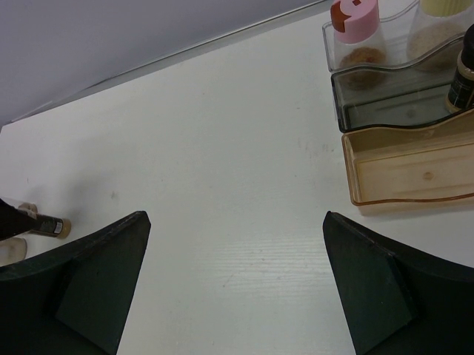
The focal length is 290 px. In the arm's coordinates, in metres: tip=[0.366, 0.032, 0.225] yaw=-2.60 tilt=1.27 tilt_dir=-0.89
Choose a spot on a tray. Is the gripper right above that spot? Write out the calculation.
Tray: at (415, 177)
Where the gripper would land: (318, 260)
Error right in the image: about 0.115 m
Error up in the image: about 0.083 m
Image right, in the arm's axes = (cos(yaw), sin(yaw)) = (cos(-2.60), sin(-2.60)) = (-0.857, -0.516)
Image up, in the arm's axes = (-sin(yaw), cos(yaw)) = (0.516, -0.857)
Move = error right * image right + error up * image up = 0.115 * (-0.857, -0.516) + 0.083 * (0.516, -0.857) = (-0.056, -0.130) m
Target = tip + move = (0.366, 0.032) + (-0.056, -0.130) = (0.310, -0.098) m
Length of the move = sqrt((-0.056)^2 + (-0.130)^2) = 0.142 m
Lined up (within 0.02 m)? 0.142 >= 0.02, so no
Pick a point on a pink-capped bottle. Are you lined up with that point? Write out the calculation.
Pink-capped bottle: at (354, 18)
Where the gripper would land: (318, 260)
Error right in the image: about 0.082 m
Error up in the image: about 0.223 m
Image right, in the arm's axes = (cos(yaw), sin(yaw)) = (cos(-2.60), sin(-2.60)) = (-0.857, -0.516)
Image up, in the arm's axes = (-sin(yaw), cos(yaw)) = (0.516, -0.857)
Move = error right * image right + error up * image up = 0.082 * (-0.857, -0.516) + 0.223 * (0.516, -0.857) = (0.045, -0.233) m
Target = tip + move = (0.366, 0.032) + (0.045, -0.233) = (0.411, -0.201) m
Length of the move = sqrt(0.045^2 + (-0.233)^2) = 0.237 m
Lined up (within 0.02 m)? 0.237 >= 0.02, so no
